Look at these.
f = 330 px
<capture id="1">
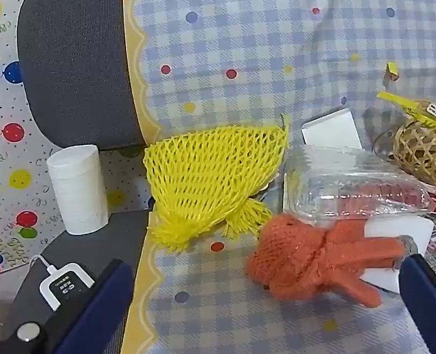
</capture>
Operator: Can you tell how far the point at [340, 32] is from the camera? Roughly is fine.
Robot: 395 mm.
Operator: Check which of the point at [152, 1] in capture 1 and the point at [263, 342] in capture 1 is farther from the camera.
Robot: The point at [152, 1] in capture 1.
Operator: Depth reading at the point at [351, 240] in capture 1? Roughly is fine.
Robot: 248 mm.
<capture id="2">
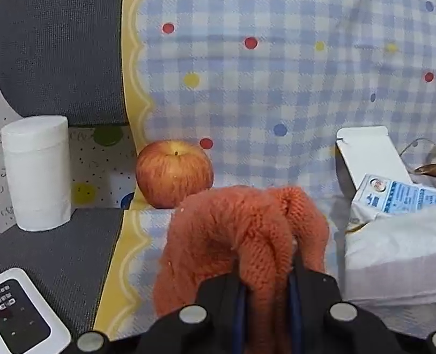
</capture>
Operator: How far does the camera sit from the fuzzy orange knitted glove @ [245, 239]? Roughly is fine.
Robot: 102 mm.
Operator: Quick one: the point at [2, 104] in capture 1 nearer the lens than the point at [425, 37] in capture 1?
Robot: No.
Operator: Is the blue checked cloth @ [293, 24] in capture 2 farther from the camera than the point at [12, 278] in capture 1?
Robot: No.
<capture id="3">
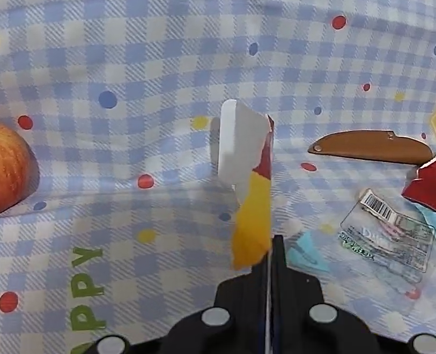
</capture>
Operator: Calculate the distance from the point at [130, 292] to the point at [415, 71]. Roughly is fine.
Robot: 376 mm.
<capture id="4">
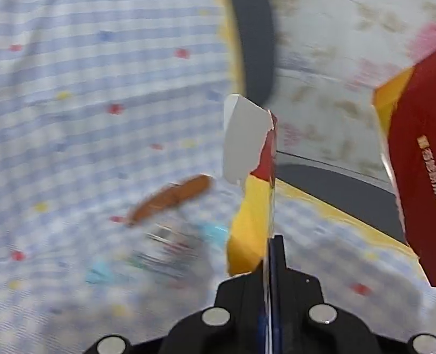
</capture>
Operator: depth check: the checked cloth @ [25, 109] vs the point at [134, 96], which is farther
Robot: The point at [134, 96].
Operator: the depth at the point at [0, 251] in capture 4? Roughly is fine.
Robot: 353 mm.
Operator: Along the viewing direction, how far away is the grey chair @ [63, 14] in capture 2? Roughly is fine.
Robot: 291 mm.
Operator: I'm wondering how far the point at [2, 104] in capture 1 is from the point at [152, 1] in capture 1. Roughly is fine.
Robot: 325 mm.
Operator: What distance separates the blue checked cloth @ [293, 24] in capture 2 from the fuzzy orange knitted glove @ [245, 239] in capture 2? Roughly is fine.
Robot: 271 mm.
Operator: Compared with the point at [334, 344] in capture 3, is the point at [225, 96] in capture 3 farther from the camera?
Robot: Yes.
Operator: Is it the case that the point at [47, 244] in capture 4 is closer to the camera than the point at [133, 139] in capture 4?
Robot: Yes.
